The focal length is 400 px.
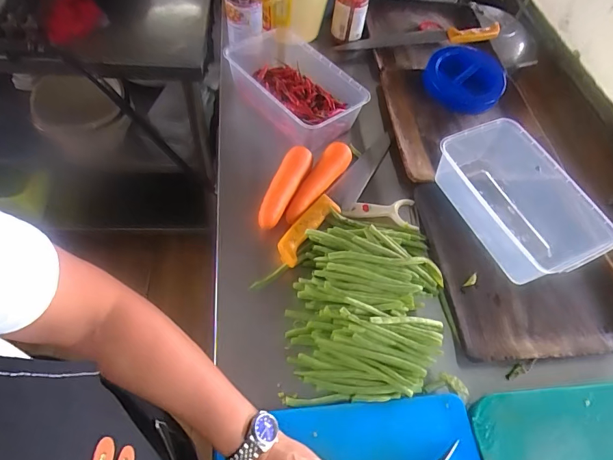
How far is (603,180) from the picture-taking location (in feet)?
5.96

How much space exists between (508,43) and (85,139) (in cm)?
163.9

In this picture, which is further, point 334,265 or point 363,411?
point 334,265

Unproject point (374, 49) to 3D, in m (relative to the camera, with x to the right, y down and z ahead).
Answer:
(0.153, -0.406, 0.898)

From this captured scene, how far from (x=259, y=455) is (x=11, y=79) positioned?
3.956 ft

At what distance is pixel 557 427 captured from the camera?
484mm

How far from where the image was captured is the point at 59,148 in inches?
46.23

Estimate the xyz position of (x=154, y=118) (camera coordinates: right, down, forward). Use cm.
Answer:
(-42.3, -31.1, 111.5)

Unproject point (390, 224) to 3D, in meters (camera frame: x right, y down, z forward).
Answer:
(0.137, -0.009, 0.648)

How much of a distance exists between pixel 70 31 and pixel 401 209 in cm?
80.1

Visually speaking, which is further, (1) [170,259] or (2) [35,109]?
(1) [170,259]

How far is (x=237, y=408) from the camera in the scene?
0.39 metres

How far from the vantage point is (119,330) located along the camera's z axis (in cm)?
34.3

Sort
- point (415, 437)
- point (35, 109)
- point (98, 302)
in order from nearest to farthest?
point (98, 302)
point (415, 437)
point (35, 109)

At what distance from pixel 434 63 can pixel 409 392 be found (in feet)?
2.19

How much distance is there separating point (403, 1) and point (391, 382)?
3.182 feet

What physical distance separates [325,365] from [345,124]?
0.43 m

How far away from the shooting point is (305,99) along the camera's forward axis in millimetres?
745

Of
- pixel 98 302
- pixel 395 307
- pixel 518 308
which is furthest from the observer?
pixel 518 308

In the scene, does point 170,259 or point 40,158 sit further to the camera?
point 170,259

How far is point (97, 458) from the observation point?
221mm

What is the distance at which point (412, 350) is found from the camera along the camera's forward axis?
0.51 meters

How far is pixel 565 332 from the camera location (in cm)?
56.7
